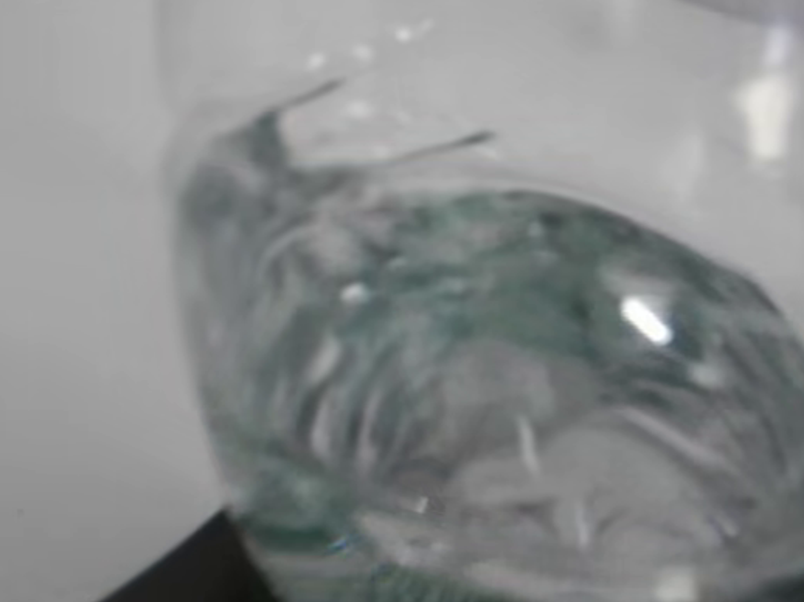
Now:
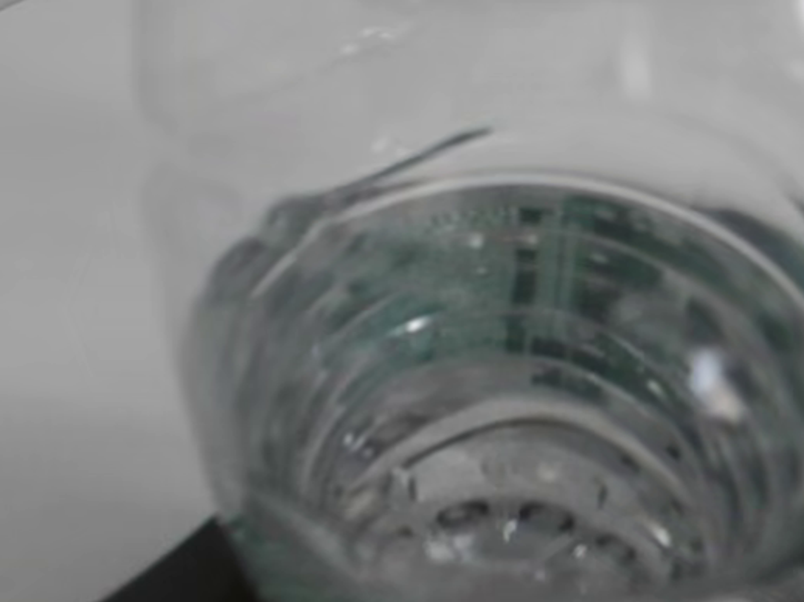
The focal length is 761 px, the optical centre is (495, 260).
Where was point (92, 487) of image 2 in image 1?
[232, 399]
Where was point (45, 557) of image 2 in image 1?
[189, 449]
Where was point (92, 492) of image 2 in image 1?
[232, 403]
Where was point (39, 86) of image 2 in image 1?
[201, 34]
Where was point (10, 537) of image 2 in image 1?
[158, 423]
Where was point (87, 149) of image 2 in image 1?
[241, 103]
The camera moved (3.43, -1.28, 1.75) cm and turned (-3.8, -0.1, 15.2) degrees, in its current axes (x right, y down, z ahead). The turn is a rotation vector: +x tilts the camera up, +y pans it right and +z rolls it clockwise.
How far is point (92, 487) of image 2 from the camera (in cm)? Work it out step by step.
Match in image 1: (232, 399)
Lens distortion: small
Without the rotation = (232, 399) rotated by (3.8, 0.1, -15.2) degrees = (275, 411)
Parallax in x = 275 - 92 = 183 px
Pixels from centre = 275 - 495 = -220 px
Depth = (focal length × move right - pixels from centre × move ahead) / parallax = (761 × 3.43 - (-220) × 1.75) / 183 = (2610.23 - (-385)) / 183 = 2995.23 / 183 = 16.4 cm
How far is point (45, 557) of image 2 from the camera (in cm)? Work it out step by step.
Match in image 1: (189, 449)
Lens distortion: small
Without the rotation = (189, 449) rotated by (3.8, 0.1, -15.2) degrees = (248, 468)
Parallax in x = 248 - 45 = 203 px
Pixels from centre = 248 - 495 = -247 px
Depth = (focal length × move right - pixels from centre × move ahead) / parallax = (761 × 3.43 - (-247) × 1.75) / 203 = (2610.23 - (-432.25)) / 203 = 3042.48 / 203 = 15.0 cm
